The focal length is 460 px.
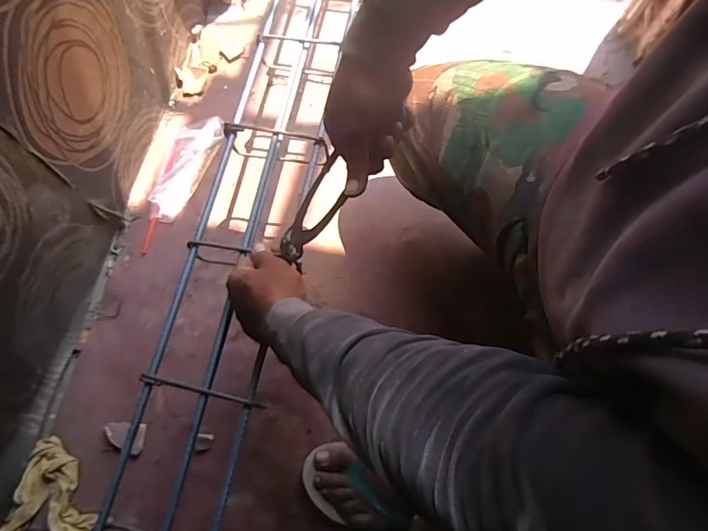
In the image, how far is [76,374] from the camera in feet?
2.387

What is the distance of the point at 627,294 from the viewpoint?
230 mm

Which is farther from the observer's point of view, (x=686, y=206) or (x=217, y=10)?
(x=217, y=10)

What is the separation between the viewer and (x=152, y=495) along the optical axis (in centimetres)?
66.9

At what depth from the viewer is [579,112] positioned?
0.490m

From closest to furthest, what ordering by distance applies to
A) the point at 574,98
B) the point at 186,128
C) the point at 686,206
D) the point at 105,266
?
1. the point at 686,206
2. the point at 574,98
3. the point at 105,266
4. the point at 186,128

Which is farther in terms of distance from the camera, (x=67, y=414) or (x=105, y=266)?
(x=105, y=266)

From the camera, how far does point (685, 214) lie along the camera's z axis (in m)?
0.206

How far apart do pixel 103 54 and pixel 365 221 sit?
1.597 ft

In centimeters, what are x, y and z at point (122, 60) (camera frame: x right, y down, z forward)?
(-37.5, -33.2, 73.1)

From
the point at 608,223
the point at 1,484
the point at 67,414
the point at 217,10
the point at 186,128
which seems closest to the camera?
the point at 608,223

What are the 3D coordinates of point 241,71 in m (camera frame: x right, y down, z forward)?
(-0.230, -0.395, 0.927)

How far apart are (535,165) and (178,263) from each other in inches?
23.31

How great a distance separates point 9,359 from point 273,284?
41.4cm

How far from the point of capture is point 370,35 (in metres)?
0.408

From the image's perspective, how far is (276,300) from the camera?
1.564ft

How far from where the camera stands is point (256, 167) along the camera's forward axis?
33.47 inches

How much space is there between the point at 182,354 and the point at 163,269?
0.152 meters

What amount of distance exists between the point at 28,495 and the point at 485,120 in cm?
81.4

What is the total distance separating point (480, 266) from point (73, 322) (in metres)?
0.690

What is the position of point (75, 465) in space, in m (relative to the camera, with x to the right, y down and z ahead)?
(-0.425, 0.304, 0.684)

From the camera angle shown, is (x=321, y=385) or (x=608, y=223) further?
(x=321, y=385)

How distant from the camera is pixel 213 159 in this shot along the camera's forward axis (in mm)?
850
